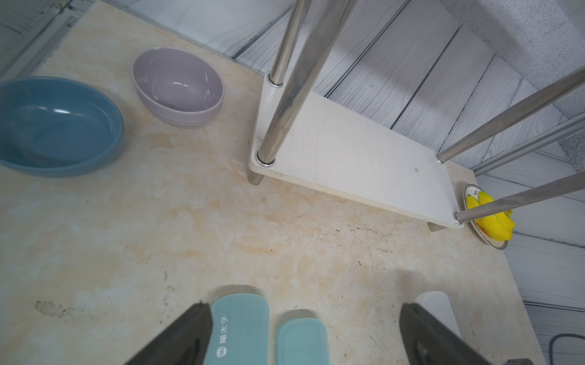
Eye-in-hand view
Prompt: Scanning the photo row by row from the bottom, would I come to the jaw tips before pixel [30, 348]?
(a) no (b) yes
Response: a

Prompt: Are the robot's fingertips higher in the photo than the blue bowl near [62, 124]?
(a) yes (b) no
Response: b

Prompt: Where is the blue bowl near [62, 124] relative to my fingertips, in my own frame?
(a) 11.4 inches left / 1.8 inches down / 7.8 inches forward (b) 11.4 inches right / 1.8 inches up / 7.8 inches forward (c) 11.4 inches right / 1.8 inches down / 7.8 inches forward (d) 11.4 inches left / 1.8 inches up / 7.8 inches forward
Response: d

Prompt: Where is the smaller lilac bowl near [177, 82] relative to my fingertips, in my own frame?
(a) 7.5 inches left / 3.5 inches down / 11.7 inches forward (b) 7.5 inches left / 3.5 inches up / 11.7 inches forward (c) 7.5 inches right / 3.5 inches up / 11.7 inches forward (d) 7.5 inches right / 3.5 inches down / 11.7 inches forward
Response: b

